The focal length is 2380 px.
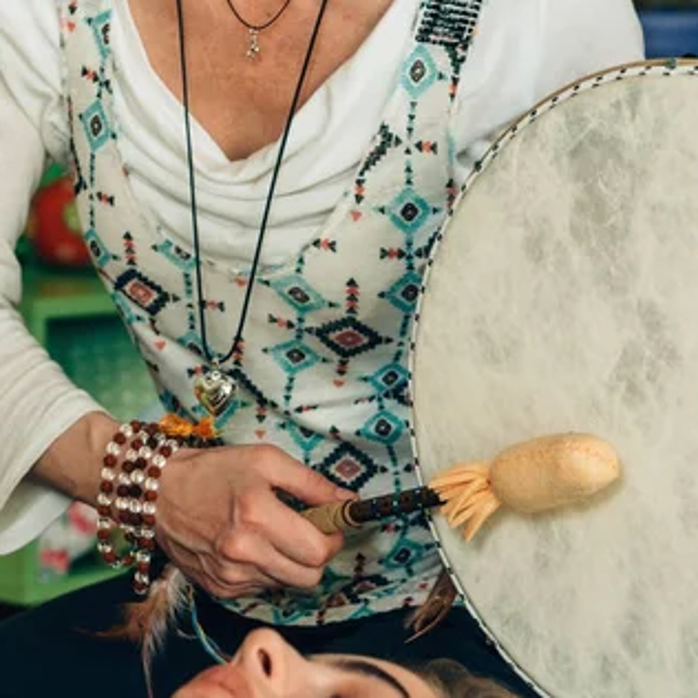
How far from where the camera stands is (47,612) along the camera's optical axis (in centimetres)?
207

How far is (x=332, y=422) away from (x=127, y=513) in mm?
221

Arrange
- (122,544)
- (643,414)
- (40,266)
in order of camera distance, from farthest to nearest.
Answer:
(40,266)
(122,544)
(643,414)

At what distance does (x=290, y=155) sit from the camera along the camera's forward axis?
1.91m

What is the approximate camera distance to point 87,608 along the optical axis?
2.04m

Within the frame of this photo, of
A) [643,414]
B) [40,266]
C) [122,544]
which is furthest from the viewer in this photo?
[40,266]

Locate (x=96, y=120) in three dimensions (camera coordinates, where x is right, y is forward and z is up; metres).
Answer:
(-0.21, 1.98, 0.19)

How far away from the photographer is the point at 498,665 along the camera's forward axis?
1.84 metres

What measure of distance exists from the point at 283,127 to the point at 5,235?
0.26 m

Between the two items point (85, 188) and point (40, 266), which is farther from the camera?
point (40, 266)

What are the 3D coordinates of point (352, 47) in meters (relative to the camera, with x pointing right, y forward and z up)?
(0.00, 1.93, 0.24)

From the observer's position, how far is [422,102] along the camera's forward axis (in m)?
1.89

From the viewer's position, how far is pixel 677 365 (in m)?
1.58

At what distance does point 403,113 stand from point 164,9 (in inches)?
9.4

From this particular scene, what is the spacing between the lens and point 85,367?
144 inches

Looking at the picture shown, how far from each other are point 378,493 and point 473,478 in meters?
0.31

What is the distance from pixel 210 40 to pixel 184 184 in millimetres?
127

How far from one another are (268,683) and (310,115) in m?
0.56

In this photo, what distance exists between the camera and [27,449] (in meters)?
1.87

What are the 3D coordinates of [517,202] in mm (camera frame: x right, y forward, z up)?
(120, 1691, 105)

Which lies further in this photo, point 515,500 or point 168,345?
point 168,345

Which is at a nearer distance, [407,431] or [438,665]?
[438,665]

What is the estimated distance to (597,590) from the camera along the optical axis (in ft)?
5.36
